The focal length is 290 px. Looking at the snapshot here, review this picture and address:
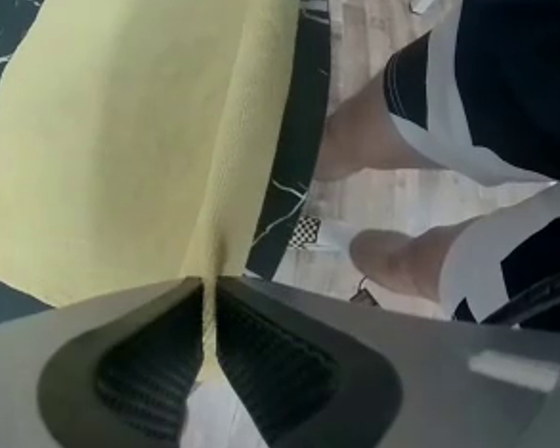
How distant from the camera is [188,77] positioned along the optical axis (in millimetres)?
131

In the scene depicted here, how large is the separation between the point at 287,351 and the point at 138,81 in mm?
138

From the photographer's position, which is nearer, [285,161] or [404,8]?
[285,161]

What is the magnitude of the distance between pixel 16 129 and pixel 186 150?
0.324ft

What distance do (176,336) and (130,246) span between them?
5.5cm

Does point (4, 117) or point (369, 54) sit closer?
point (4, 117)

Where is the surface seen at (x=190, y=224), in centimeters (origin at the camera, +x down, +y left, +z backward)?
(0.2, 4.1, -13.3)

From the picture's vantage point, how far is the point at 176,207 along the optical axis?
0.430 feet

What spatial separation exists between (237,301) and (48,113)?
5.27 inches

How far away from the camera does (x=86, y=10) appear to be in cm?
11.4

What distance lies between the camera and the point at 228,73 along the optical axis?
136mm

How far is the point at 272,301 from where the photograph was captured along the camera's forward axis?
3.90 inches

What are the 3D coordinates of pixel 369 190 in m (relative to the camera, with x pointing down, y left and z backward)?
(-0.098, -0.286, -0.939)

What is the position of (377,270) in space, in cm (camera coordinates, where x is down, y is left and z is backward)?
(9.3, -18.7, -58.5)

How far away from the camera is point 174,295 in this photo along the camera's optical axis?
0.323 feet

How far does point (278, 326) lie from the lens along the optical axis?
85 mm

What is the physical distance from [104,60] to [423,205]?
104.9 cm

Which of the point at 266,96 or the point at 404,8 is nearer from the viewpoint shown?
the point at 266,96

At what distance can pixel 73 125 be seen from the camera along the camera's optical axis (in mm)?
117

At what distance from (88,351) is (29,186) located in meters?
0.11

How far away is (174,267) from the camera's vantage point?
0.13 m

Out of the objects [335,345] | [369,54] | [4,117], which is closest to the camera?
[335,345]

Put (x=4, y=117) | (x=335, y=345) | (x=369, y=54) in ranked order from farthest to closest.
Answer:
(x=369, y=54) > (x=4, y=117) > (x=335, y=345)
